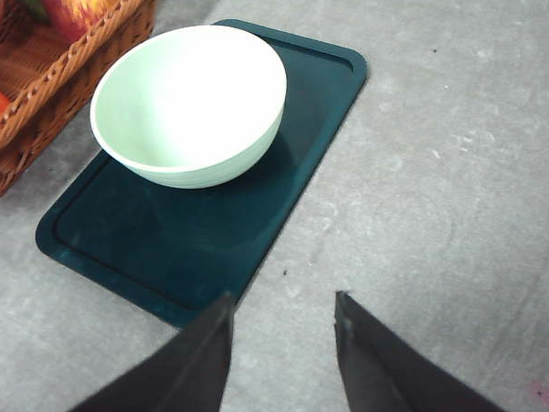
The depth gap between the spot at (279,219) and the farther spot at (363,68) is 5.9 cm.
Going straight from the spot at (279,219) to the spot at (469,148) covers 15.2 cm.
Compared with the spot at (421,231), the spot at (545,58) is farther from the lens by 6.3 cm.
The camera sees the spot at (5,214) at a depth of 32.5 cm.
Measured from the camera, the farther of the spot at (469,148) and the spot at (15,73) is the spot at (15,73).
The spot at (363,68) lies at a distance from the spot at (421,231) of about 15.3 cm.
